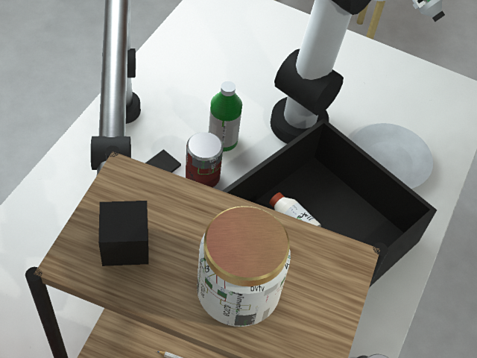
Operator: Can you see whether the jar at pixel column 242, row 265 or the point at column 203, row 142 is farther from the camera?
Robot: The point at column 203, row 142.
Operator: Find the depth of the can at pixel column 204, row 158. I need it in meters.
Robot: 1.37 metres.
Operator: Along the optical axis, what's the offset from the block at pixel column 124, row 233 to the point at column 105, row 60 (meters)?
Robot: 0.61 metres.
Operator: What's the extra depth of the point at column 399, row 10 beyond the point at column 47, row 129 (meters)?
Robot: 0.54 metres.
Operator: How far does the plate at pixel column 397, row 151 lie from the point of view of this shot (meters)?
Robot: 1.56 metres.
Operator: Depth order question: does the point at column 264, row 93 come after the point at column 169, row 270 going away from the camera?
Robot: Yes.
Operator: Depth of the point at column 291, row 208 from the viewer (meters)?
Robot: 1.32 metres.
Operator: How far from the block at pixel column 124, row 233 is the plate at pixel column 397, row 151 (meters)?
Robot: 1.02 metres.
